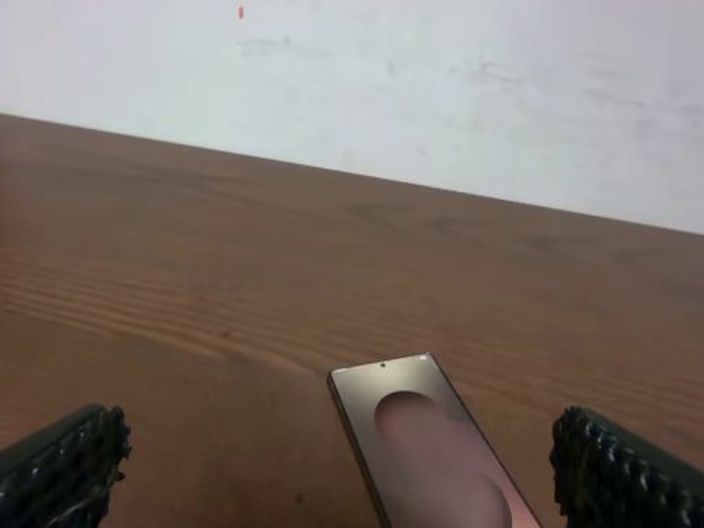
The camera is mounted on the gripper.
140 millimeters forward along the gripper axis — would that still leave it short of the phone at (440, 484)?
Answer: no
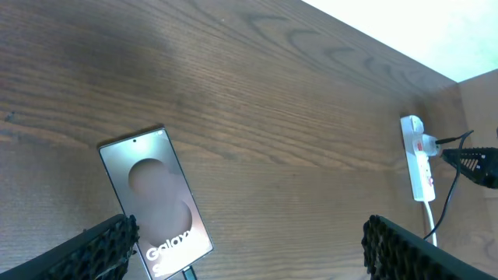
260 millimeters forward along the gripper axis — would that still leave it short of the phone?
Answer: no
